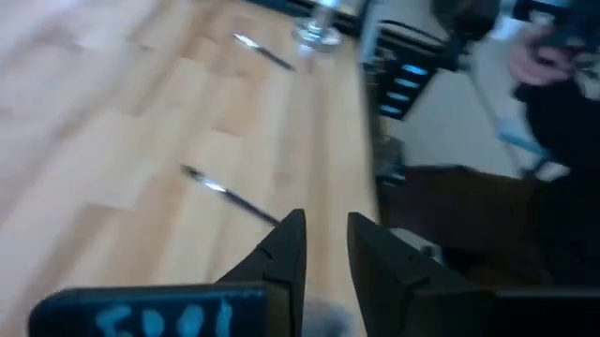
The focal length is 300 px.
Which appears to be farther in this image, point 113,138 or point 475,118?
point 475,118

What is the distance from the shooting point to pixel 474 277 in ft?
2.34

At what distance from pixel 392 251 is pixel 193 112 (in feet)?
1.26

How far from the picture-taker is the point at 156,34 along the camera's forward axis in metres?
0.49

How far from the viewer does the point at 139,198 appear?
1.010 feet

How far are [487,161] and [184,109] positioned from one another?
84.47 inches

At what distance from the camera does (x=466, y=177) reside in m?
0.76

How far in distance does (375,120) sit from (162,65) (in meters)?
0.35

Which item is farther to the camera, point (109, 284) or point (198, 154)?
point (198, 154)

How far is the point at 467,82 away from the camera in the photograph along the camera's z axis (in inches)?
106.76

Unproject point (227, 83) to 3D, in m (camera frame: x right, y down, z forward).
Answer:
(-0.116, -0.135, 0.466)

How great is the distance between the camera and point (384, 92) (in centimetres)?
81.4

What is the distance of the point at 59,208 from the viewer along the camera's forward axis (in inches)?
10.98

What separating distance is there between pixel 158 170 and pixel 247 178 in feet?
0.32

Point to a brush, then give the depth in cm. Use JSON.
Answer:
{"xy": [230, 195], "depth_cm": 34.2}

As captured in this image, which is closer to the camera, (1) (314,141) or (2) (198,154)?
(2) (198,154)

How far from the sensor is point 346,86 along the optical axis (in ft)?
1.85

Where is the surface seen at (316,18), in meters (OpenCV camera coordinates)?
(0.027, -0.307, 0.605)
